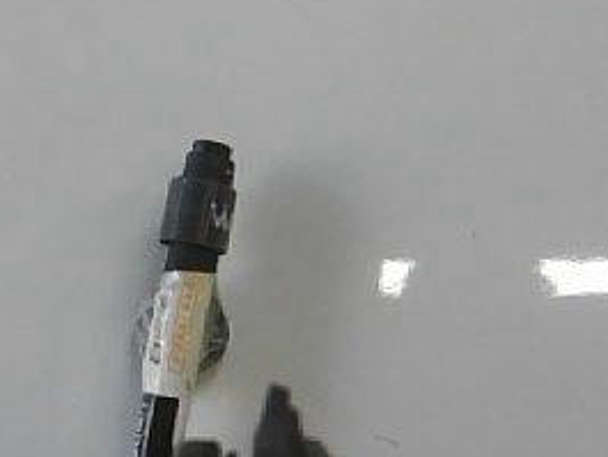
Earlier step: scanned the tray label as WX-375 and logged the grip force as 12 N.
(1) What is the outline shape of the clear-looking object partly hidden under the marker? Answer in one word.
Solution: Round
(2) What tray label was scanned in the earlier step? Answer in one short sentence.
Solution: The tray label scanned was WX-375.
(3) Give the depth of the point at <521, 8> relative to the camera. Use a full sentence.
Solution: The z-distance from the camera to the point at <521, 8> is 0.376 m.
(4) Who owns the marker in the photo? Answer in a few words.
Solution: Can't tell from the photo.
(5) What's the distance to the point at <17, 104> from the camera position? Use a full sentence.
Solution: Looking through the camera, the point at <17, 104> is about 0.370 m away.
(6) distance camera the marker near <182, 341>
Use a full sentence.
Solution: The distance between the lens and the marker near <182, 341> is 0.338 m.
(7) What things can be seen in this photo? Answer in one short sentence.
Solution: There is a marker, a round, clear-looking object beneath it, and dark gripper parts over a shiny pale surface.
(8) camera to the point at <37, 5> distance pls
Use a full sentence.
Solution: The image puts the point at <37, 5> at a depth of 0.373 m.
